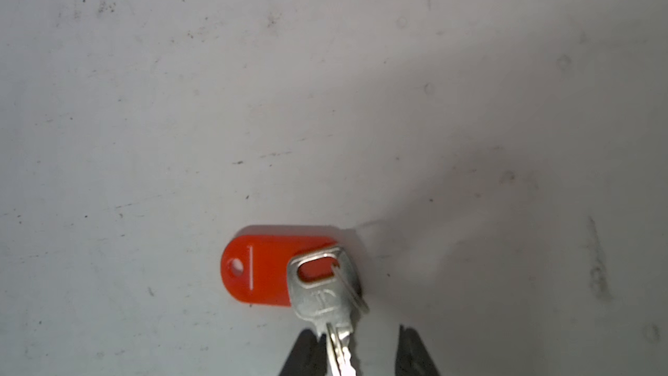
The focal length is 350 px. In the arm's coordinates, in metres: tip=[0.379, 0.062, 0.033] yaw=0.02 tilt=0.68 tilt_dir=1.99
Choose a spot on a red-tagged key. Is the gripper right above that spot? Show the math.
Red-tagged key: at (321, 290)
Spot straight below the gripper: (372, 322)
Error right in the picture ~ -0.016 m
Error up in the picture ~ 0.009 m
Picture right, in the arm's axes = (cos(yaw), sin(yaw)) = (cos(0.02), sin(0.02)) = (1.000, 0.020)
Picture up, in the arm's axes = (-sin(yaw), cos(yaw)) = (-0.020, 1.000)
Move = error right * picture right + error up * picture up = -0.016 * (1.000, 0.020) + 0.009 * (-0.020, 1.000) = (-0.016, 0.009) m
Goal = tip + move = (0.379, 0.062) + (-0.016, 0.009) = (0.363, 0.071) m
Distance to move = sqrt((-0.016)**2 + 0.009**2) = 0.018 m
Lined up (within 0.02 m)? 0.018 < 0.02, so yes
